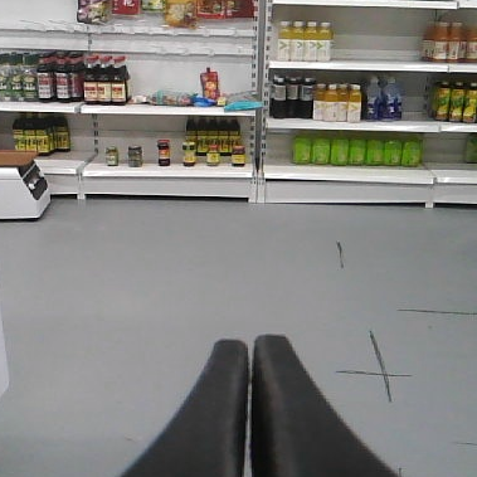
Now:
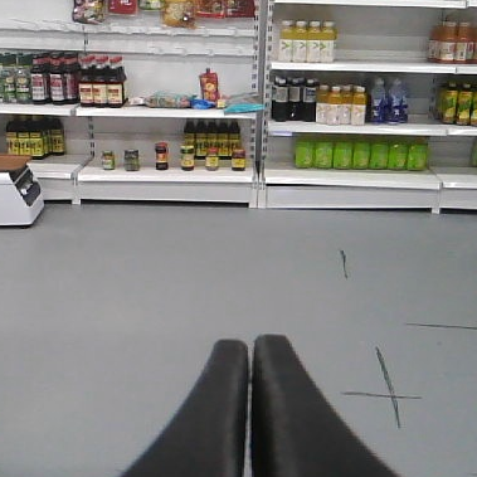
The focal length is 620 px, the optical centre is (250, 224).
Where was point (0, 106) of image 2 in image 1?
[8, 104]
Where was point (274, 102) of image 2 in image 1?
[273, 100]
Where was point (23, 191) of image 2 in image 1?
[30, 186]
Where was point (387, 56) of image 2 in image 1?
[382, 55]
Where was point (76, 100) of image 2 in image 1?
[80, 98]
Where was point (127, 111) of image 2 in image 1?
[131, 109]
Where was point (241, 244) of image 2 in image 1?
[240, 237]
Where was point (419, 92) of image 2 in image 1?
[413, 90]
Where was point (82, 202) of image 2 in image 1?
[87, 196]
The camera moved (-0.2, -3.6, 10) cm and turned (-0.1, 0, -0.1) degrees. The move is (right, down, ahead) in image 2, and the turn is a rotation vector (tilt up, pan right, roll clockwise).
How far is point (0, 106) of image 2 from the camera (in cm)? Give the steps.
Match in image 1: (8, 104)
Lens distortion: small
Without the rotation = (8, 104) rotated by (0.1, 0, 0.1) degrees = (8, 102)
Parallax in x = 8 - 0 = 8 px, too small to triangulate
Estimated depth ~ 310.8 cm
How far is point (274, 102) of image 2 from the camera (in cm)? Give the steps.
Match in image 1: (273, 100)
Lens distortion: small
Without the rotation = (273, 100) rotated by (0.1, 0, 0.1) degrees = (273, 99)
Parallax in y = 99 - 102 = -3 px, too small to triangulate
Estimated depth ~ 316.4 cm
